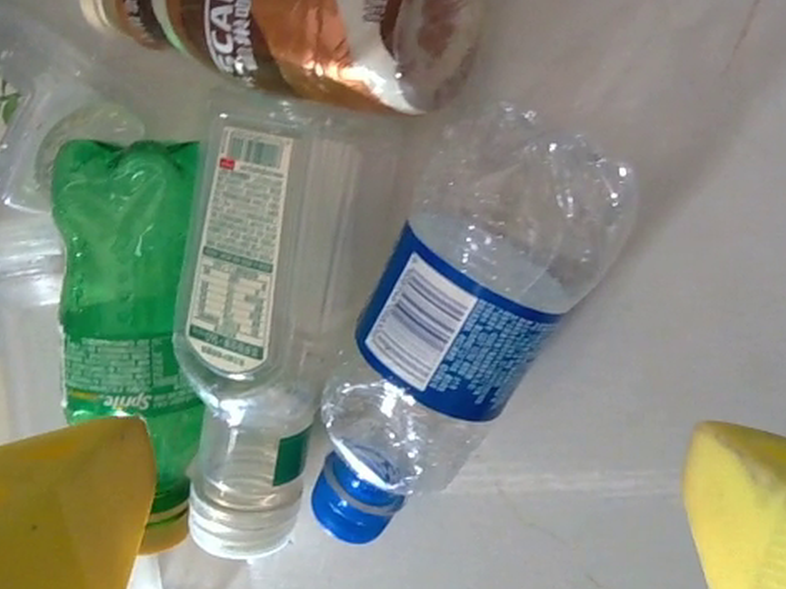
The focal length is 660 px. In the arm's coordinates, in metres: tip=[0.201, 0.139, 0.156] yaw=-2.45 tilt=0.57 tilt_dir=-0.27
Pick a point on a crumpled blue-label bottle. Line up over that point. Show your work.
Crumpled blue-label bottle: pixel (482, 303)
Where the gripper would land: (536, 335)
Error right in the picture ≈ -0.014 m
Error up in the picture ≈ 0.009 m
Picture right, in the arm's axes = (cos(yaw), sin(yaw)) = (cos(-2.45), sin(-2.45)) = (-0.770, -0.638)
Picture up, in the arm's axes = (-sin(yaw), cos(yaw)) = (0.638, -0.770)
Move = error right * picture right + error up * picture up = -0.014 * (-0.770, -0.638) + 0.009 * (0.638, -0.770) = (0.017, 0.002) m
Target = tip + move = (0.201, 0.139) + (0.017, 0.002) = (0.218, 0.141) m
Length of the move = sqrt(0.017^2 + 0.002^2) = 0.017 m
Lined up before moving (within 0.02 m)? 0.017 < 0.02, so yes
